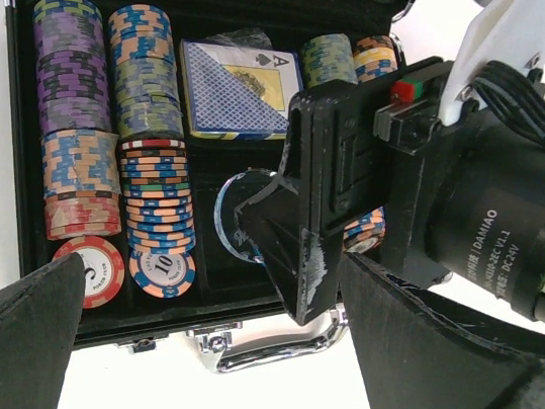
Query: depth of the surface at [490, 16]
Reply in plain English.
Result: The depth is 13.4 cm.
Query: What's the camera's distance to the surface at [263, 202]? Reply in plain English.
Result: Looks like 20.7 cm.
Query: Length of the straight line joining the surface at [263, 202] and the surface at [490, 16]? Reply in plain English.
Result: My estimate is 11.2 cm.
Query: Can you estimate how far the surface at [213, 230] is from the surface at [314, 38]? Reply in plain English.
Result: Around 16.1 cm, point to point.
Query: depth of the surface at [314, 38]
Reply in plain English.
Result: Its depth is about 32.9 cm.
